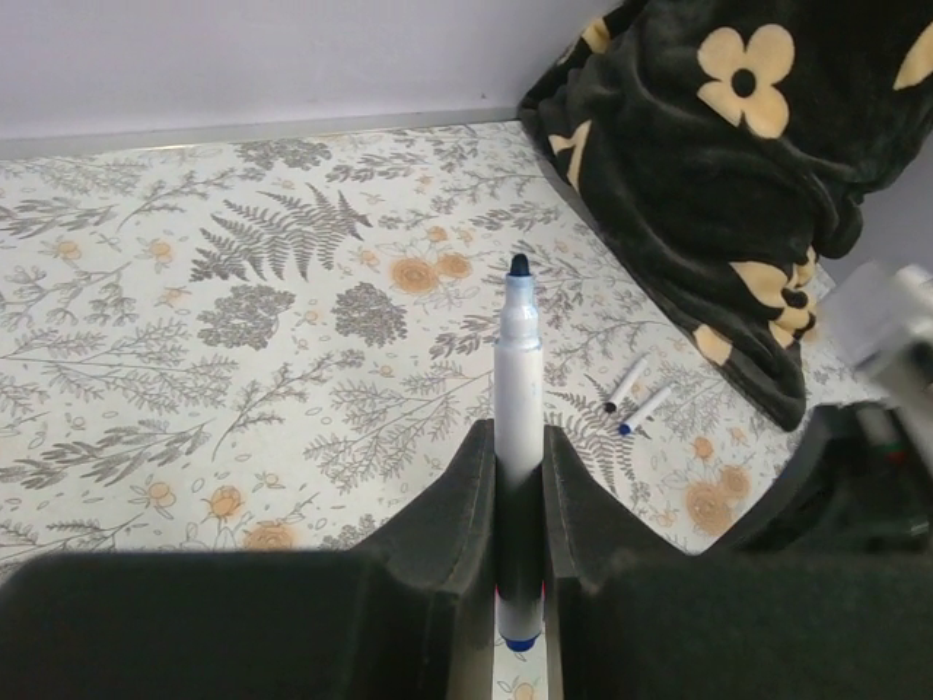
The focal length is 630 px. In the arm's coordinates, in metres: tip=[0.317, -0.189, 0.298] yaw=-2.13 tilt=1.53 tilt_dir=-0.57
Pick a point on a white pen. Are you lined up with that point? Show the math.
White pen: at (519, 349)
Spot straight below the gripper: (362, 669)
Offset right in the image ≈ -0.016 m, ignoring height (the point only appears right of the landing spot because of the viewpoint)
Offset up in the image ≈ -0.010 m, ignoring height (the point only appears above the landing spot because of the viewpoint)
Image right, in the arm's axes = (cos(yaw), sin(yaw)) = (cos(-2.13), sin(-2.13)) = (-0.531, -0.848)
Image up, in the arm's axes = (-sin(yaw), cos(yaw)) = (0.848, -0.531)
Move = offset right × image right + offset up × image up = -0.016 × (-0.531, -0.848) + (-0.010) × (0.848, -0.531) = (0.000, 0.019) m
Target = tip + move = (0.317, -0.189) + (0.000, 0.019) = (0.317, -0.170) m
Distance to move = √(0.000² + 0.019²) = 0.019 m
Lined up (within 0.02 m)? 0.019 < 0.02, so yes
